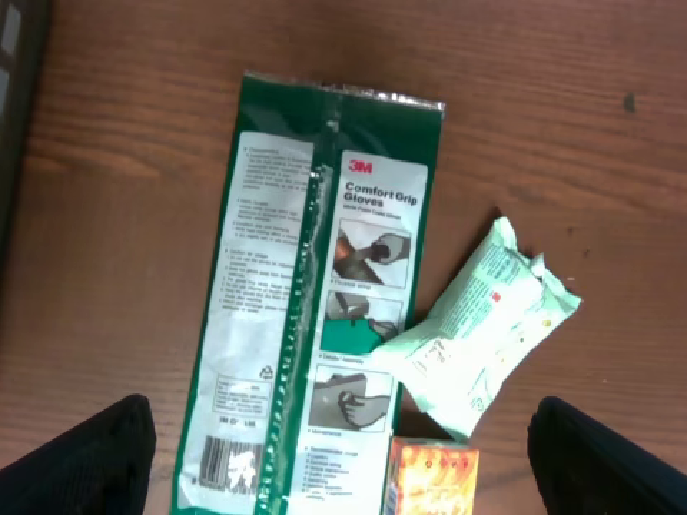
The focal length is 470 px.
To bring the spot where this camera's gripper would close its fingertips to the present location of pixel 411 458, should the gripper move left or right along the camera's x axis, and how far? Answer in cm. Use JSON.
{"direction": "right", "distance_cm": 4.2}

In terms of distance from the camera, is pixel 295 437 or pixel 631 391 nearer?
pixel 295 437

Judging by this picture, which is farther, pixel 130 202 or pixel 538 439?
pixel 130 202

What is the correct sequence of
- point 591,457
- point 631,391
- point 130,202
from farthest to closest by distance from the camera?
point 631,391, point 130,202, point 591,457

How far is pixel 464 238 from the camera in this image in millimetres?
321

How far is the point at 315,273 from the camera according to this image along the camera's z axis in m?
0.295

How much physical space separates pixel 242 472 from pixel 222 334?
0.084m

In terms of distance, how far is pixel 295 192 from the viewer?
29.9 cm

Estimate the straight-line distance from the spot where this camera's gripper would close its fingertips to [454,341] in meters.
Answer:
0.198

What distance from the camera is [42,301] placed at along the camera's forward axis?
288 mm

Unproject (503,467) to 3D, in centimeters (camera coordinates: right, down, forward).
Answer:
(10.8, 14.1, 31.2)

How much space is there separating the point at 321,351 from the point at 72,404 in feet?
0.520

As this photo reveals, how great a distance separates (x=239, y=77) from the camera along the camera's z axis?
314mm

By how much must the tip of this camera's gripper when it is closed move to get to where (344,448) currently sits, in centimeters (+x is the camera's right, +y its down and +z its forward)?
(0.2, 8.5, 19.3)

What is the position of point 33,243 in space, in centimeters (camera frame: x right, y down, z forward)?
(-19.6, -0.9, 29.0)

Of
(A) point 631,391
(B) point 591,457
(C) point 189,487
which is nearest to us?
(B) point 591,457

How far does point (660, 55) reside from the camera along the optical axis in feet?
1.148

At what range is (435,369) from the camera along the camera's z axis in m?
0.282

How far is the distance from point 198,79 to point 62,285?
0.160 meters

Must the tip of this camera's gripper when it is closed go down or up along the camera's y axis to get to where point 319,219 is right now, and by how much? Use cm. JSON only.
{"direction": "up", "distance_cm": 5.8}

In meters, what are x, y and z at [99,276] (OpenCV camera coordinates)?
(-0.155, 0.012, 0.293)

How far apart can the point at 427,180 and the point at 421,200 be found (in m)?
0.015

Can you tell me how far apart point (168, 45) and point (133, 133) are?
65 mm

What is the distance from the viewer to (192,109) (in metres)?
0.308

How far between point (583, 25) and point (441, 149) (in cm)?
14.9

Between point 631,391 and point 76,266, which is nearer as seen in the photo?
point 76,266

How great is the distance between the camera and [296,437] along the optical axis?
0.933ft
